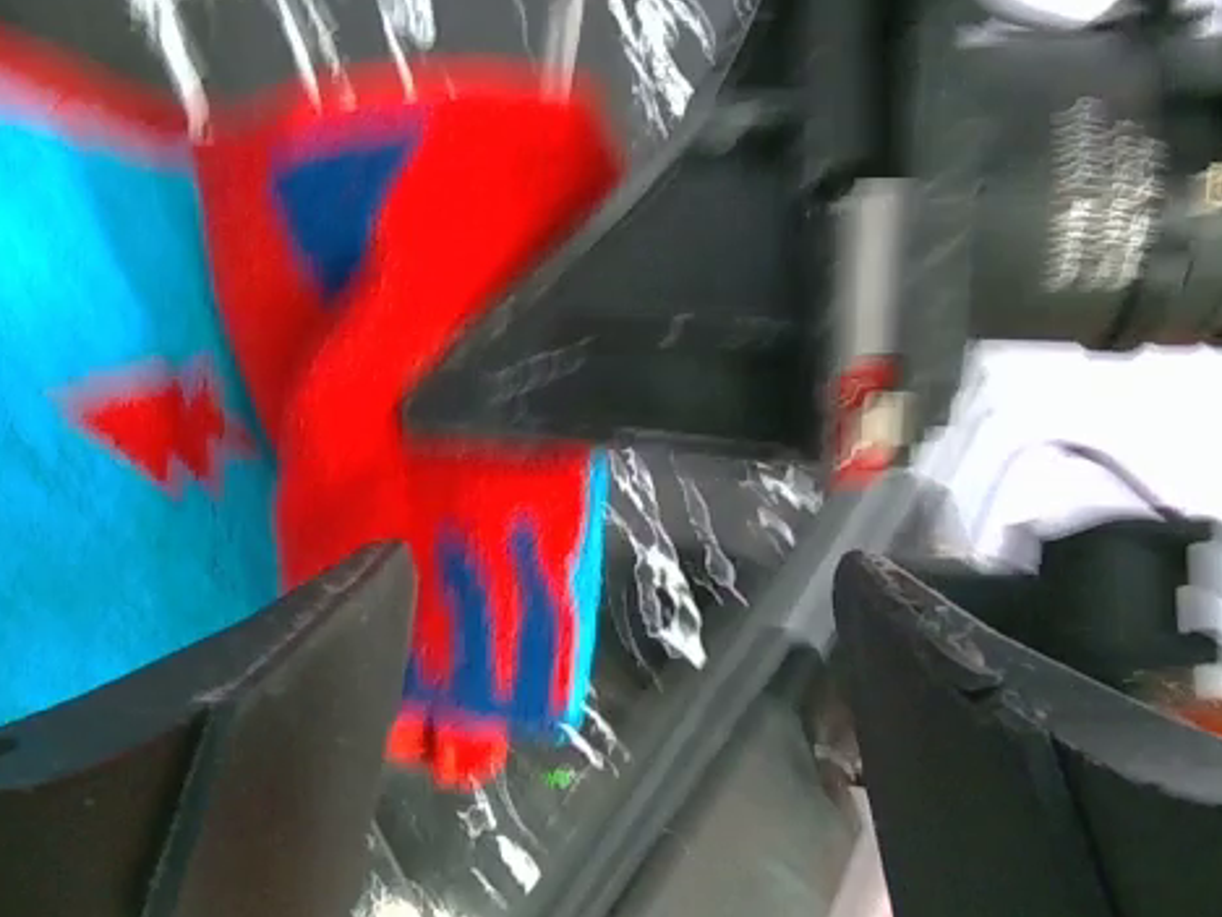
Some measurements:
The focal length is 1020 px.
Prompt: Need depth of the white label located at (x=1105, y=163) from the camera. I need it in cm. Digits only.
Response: 16.8

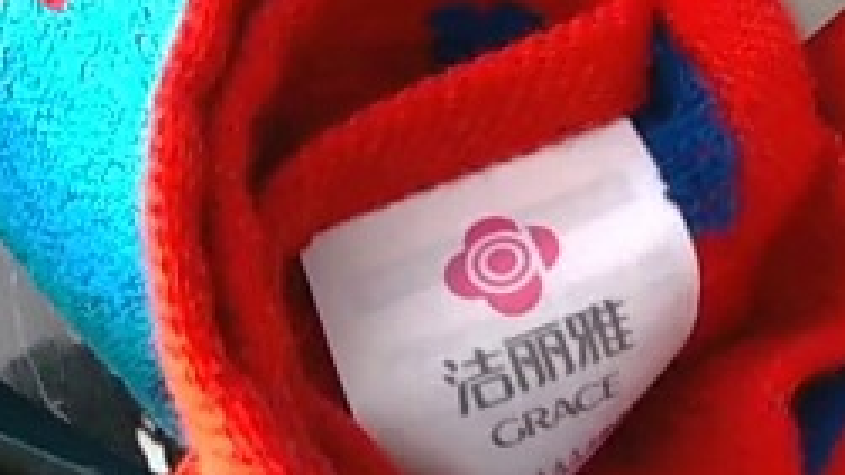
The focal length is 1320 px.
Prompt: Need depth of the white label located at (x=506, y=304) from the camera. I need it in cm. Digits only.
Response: 10.6

